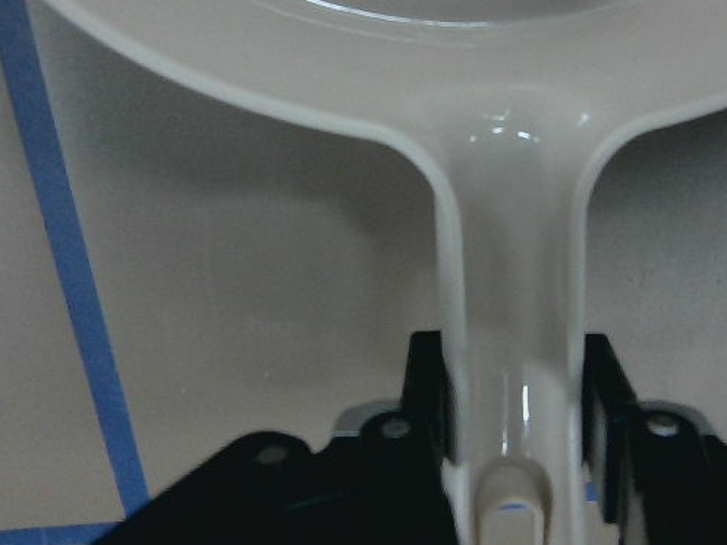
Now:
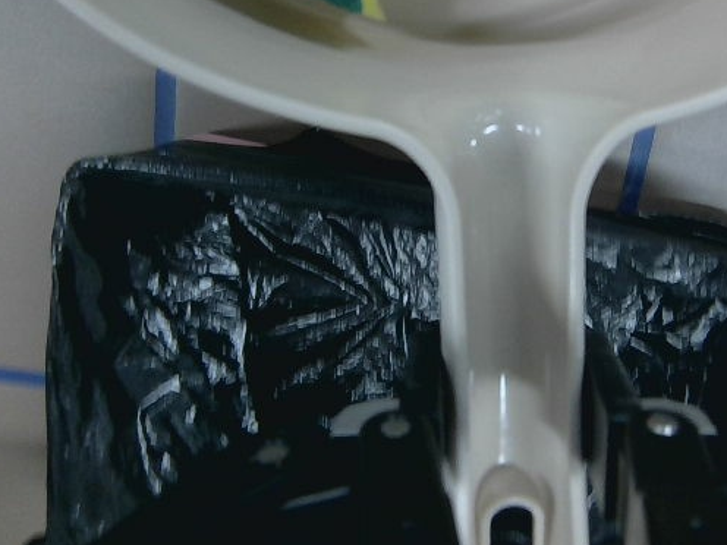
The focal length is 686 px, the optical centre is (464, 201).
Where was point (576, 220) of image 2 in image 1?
moved
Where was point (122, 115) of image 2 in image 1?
out of view
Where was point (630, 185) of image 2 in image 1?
out of view
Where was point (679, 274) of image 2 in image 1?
out of view
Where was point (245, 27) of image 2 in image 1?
out of view
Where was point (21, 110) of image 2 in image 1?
out of view
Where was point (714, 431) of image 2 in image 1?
on the gripper
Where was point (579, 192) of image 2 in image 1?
moved
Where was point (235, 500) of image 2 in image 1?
on the gripper
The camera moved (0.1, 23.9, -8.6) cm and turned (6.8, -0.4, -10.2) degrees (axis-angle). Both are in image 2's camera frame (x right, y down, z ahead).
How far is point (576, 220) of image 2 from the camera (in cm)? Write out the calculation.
In image 1: it moved, so can't triangulate
Depth by eye ≈ 15.0 cm
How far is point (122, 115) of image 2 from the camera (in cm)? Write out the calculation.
In image 1: out of view, so can't triangulate
Depth by eye ≈ 33.8 cm
